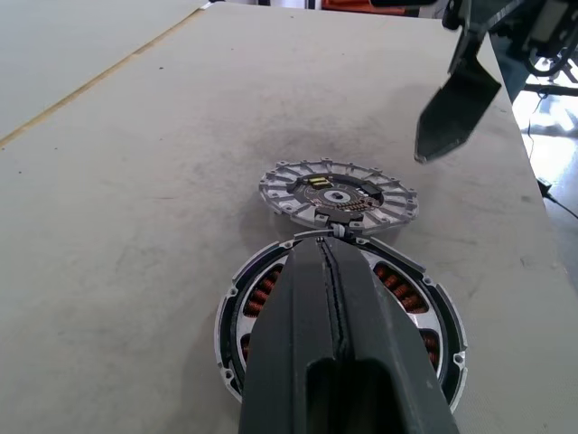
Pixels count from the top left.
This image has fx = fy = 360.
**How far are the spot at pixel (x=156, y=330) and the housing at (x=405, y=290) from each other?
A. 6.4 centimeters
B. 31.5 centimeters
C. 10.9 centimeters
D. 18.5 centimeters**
C.

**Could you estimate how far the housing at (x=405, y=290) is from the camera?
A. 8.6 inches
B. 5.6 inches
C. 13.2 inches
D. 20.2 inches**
B.

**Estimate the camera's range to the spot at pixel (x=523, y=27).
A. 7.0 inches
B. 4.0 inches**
A.

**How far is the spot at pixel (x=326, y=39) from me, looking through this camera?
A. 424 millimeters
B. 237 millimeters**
A.

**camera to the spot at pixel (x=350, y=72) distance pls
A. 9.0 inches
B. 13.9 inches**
B.

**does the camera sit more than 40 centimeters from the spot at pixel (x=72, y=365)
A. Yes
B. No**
B.

